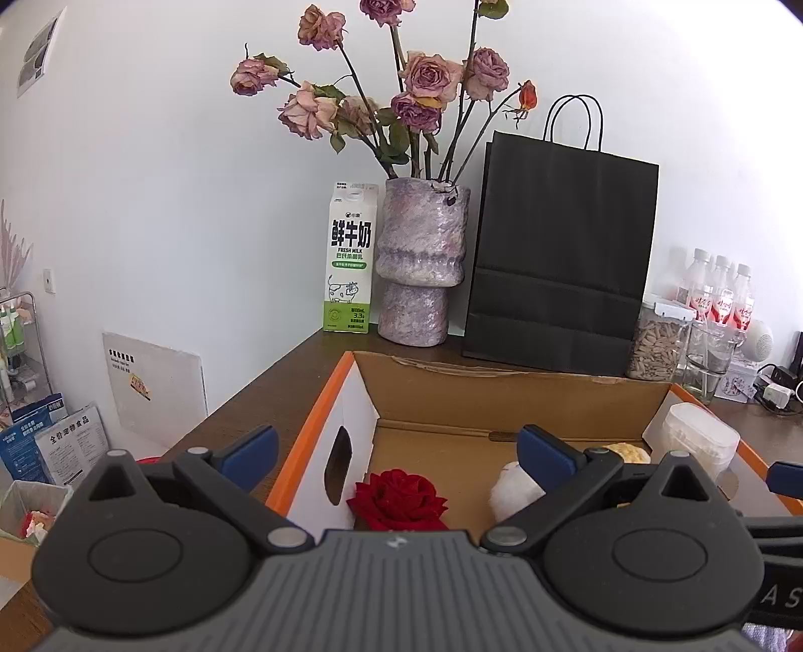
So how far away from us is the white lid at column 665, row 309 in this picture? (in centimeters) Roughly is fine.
45
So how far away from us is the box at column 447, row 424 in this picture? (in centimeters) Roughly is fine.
33
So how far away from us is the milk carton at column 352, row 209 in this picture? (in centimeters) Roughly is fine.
53
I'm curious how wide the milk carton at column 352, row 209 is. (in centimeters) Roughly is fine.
7
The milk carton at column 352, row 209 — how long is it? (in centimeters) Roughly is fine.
23
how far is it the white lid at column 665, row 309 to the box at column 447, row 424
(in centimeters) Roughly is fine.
39
